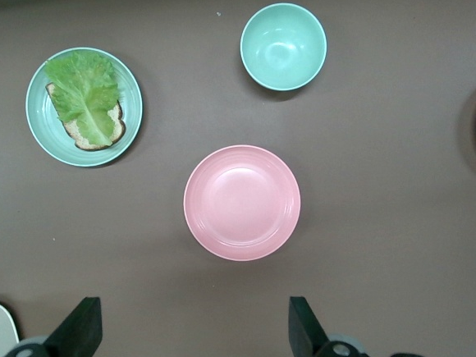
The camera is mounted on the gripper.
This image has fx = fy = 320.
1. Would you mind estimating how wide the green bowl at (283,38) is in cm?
13.4 centimetres
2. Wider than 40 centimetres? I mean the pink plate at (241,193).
no
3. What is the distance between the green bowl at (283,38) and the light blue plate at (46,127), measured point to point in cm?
43.2 centimetres
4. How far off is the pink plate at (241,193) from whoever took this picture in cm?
55.9 centimetres
